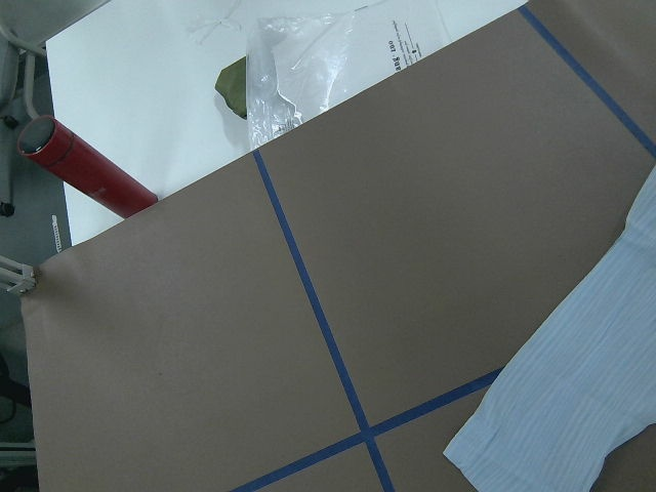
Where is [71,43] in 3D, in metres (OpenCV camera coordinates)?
(-0.583, -0.466, 1.076)

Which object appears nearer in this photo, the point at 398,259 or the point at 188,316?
the point at 398,259

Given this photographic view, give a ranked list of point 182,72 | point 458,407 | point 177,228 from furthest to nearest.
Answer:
point 182,72 → point 177,228 → point 458,407

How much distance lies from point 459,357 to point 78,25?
1126 mm

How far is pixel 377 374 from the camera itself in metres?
0.51

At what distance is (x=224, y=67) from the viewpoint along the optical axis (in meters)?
0.90

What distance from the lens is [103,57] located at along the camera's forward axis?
1.02 m

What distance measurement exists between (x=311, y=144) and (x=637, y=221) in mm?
389

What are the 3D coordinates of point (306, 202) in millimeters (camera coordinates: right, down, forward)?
(-27, -59, 610)

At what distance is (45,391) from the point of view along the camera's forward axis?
0.62 meters

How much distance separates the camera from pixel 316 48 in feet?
2.69

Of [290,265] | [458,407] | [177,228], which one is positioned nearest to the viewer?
[458,407]

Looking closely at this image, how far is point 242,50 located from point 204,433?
68.8 centimetres

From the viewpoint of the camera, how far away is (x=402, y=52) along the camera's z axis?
78.4 centimetres

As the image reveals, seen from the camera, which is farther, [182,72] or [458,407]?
[182,72]

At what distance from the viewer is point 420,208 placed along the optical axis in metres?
0.56

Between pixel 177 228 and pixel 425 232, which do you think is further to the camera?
pixel 177 228

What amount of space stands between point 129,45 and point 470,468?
3.336 ft

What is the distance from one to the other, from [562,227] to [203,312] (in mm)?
426

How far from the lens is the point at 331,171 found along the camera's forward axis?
61.6 cm

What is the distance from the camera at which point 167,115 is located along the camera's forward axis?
898 mm

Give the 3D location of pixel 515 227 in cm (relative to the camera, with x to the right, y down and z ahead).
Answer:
(20.3, -2.4, 51.9)

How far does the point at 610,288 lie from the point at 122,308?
576 mm
